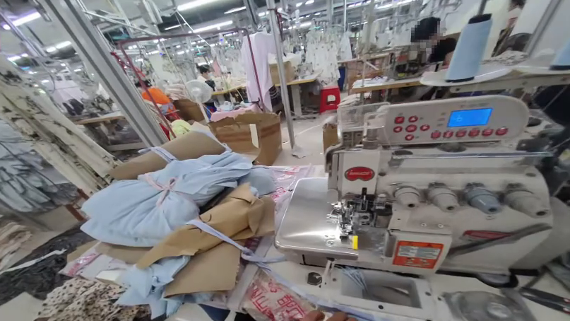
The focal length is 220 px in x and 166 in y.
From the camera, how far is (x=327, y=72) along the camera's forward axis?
160.06 inches

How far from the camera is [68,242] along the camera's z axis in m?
1.651

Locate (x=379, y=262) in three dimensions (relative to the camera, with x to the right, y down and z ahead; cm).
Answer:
(14.5, 20.4, 31.8)

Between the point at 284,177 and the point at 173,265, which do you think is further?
the point at 284,177

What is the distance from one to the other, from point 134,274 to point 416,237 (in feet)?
1.356

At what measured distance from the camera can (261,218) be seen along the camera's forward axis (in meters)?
0.408

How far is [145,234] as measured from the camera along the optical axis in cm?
39.6

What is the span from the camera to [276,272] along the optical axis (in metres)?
0.346

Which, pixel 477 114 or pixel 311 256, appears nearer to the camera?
pixel 477 114

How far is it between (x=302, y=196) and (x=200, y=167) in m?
0.279

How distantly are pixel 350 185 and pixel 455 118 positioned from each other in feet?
0.538

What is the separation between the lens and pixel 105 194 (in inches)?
18.13

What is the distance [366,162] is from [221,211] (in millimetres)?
286

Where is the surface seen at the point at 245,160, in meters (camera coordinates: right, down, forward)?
(-0.116, 0.001, 0.657)

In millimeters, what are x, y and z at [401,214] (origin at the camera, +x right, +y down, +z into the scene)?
(145, 90, 277)

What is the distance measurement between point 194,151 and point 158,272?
19.51 inches

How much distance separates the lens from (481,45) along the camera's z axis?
17.55 inches

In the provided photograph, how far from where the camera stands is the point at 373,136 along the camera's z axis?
0.947ft

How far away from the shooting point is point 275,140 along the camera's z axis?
2.312 metres

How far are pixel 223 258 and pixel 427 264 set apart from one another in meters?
0.303
